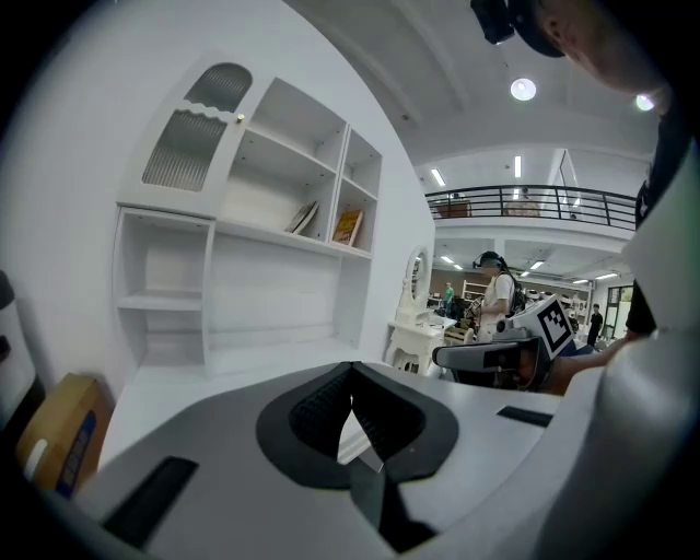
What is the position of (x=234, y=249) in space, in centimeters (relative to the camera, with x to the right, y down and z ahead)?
(-48.9, -13.5, 62.6)

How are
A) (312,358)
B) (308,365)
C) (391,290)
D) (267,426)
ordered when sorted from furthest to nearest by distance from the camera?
(391,290)
(312,358)
(308,365)
(267,426)

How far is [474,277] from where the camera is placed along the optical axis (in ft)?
16.926

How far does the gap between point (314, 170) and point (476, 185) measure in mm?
5405

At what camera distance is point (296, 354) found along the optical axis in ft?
2.364

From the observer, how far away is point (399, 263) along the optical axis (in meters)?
1.576

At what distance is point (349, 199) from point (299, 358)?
0.861 metres

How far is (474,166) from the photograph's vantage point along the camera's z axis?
3.472m

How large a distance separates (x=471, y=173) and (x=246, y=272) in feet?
19.123

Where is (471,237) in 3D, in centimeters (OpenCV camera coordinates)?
(291.4, -102.5, 331.4)

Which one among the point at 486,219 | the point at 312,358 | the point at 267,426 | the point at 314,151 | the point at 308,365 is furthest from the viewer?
the point at 486,219

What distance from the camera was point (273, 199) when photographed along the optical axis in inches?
27.77

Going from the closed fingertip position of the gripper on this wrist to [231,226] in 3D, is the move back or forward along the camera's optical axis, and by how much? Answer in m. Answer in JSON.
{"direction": "forward", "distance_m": 0.354}

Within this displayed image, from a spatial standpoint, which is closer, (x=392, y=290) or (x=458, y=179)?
(x=392, y=290)

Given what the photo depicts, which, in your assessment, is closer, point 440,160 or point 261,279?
point 261,279

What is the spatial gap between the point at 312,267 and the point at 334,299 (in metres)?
0.256

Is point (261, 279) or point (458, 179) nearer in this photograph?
point (261, 279)

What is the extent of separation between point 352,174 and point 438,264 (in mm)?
5163

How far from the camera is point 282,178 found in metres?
0.704

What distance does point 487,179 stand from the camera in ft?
11.175

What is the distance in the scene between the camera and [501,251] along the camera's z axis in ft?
9.220

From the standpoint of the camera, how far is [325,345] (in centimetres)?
88.9

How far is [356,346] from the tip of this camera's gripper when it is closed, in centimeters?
85.2

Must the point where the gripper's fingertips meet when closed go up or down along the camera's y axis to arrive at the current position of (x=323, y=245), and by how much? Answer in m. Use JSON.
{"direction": "up", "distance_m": 0.199}

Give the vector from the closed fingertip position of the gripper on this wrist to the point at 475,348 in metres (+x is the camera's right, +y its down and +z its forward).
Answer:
(0.141, 0.026, 0.049)

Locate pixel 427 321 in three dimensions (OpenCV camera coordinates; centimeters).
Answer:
(86.7, 43.9, 169.8)

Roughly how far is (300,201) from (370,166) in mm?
489
